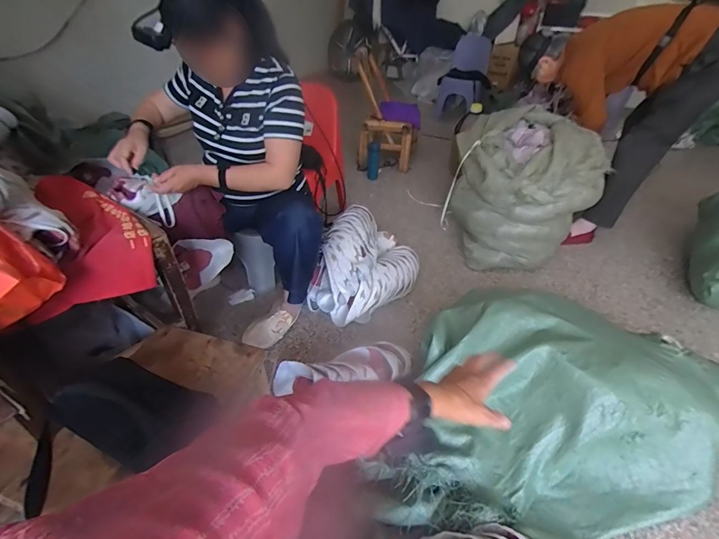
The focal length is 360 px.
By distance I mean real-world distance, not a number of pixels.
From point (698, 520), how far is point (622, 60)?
163.9cm

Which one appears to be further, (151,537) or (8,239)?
(8,239)

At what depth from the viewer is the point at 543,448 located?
33.10 inches

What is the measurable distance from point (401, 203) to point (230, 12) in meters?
1.218

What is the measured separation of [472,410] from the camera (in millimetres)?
490

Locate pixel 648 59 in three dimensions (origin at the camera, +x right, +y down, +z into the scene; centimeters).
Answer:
(117.0, -85.0, 147.6)

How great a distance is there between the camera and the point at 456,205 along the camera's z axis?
1.614 metres

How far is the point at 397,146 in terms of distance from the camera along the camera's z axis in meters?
2.308

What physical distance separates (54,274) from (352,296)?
0.781m

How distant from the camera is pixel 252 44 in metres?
1.108

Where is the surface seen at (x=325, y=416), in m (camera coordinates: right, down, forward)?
(-0.034, 0.145, 0.361)

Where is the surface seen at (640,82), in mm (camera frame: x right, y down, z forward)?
(1156, -771, 1501)

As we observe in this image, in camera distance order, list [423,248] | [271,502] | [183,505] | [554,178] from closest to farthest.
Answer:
[183,505]
[271,502]
[554,178]
[423,248]

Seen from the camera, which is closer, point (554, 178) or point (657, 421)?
point (657, 421)

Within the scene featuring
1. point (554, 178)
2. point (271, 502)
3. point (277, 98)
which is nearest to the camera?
point (271, 502)

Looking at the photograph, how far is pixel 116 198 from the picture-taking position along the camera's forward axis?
112.4 centimetres

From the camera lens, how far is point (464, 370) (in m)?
0.566

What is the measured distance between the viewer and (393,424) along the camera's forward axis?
0.430m

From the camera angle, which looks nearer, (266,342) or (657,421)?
(657,421)

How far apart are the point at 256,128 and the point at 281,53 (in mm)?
268

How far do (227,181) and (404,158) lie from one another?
4.699 ft

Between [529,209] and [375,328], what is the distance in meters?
0.723

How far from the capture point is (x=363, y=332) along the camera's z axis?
4.167ft
